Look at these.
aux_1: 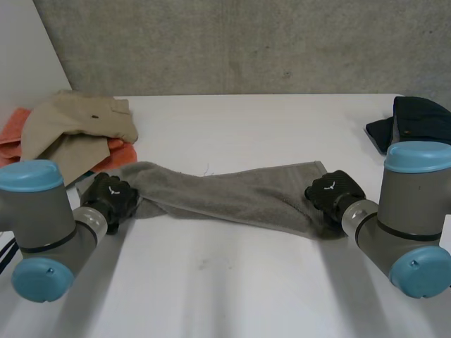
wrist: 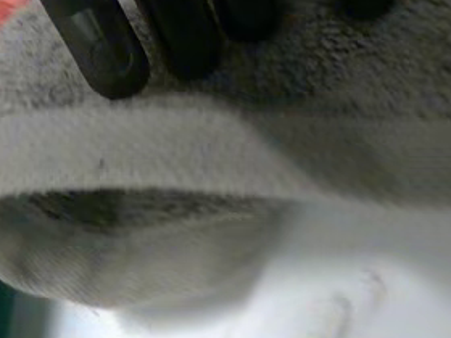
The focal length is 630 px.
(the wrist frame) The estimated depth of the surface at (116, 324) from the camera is 18.4 cm.
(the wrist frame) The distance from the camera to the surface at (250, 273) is 15.7 cm.
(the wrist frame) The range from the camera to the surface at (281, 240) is 15.4 cm.
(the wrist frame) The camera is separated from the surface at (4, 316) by 21.5 cm.
